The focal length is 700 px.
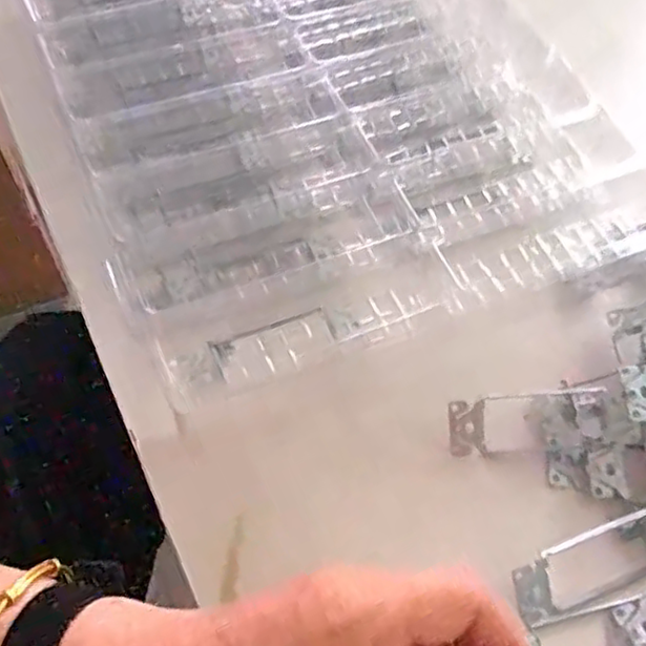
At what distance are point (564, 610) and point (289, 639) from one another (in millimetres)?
200

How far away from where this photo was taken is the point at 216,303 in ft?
1.449

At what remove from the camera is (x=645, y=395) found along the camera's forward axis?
0.383 metres

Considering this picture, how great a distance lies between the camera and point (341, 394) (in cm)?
39.9

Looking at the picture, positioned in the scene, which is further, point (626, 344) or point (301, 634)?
point (626, 344)

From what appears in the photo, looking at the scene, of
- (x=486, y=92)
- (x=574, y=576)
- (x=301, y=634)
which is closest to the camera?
(x=301, y=634)

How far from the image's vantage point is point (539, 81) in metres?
0.512

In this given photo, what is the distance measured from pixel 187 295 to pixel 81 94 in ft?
0.532

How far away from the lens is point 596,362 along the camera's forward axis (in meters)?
0.449

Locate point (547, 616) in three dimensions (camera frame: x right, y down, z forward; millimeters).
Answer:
(118, 153, 358)

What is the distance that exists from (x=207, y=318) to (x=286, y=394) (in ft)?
0.253

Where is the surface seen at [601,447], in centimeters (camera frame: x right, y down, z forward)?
(16.1, 7.2, 39.8)

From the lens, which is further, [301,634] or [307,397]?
[307,397]

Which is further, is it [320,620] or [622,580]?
[622,580]

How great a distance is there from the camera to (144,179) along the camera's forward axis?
1.482 feet

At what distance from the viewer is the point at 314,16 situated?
0.553 m

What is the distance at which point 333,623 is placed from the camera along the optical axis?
0.748 ft

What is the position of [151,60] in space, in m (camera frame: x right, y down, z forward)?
(-0.117, -0.180, 0.488)

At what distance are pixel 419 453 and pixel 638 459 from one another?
0.124 meters

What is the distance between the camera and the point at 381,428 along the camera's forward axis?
15.66 inches

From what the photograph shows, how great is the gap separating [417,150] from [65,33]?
0.265 meters

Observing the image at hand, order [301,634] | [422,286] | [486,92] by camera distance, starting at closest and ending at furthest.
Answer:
[301,634]
[422,286]
[486,92]

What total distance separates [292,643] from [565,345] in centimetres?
29.1
